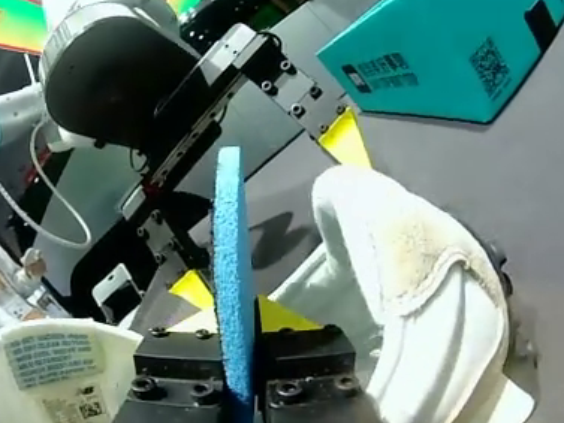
What's the camera depth reading for point <298, 14>?
A. 492.3 cm
B. 212.3 cm
C. 323.3 cm

B.

Of point <284, 407> and point <183, 82>, is the latter farther from the camera?
A. Yes
B. No

A.

Estimate the real-world distance between point <298, 14> and point <365, 218>.
A. 105.4 cm
B. 396.6 cm
C. 255.0 cm
D. 163.9 cm

C.

I'm wondering how far point <425, 111> is from point <284, 407>.
A. 57.3 cm
B. 36.5 cm
C. 23.2 cm
D. 14.8 cm

B.

Please compare point <365, 218> and point <350, 35> and say which is nearer to the camera.
A. point <365, 218>
B. point <350, 35>

A.

Tell me: point <425, 111> or point <142, 350>, which is nearer the camera?
A. point <142, 350>
B. point <425, 111>

A.

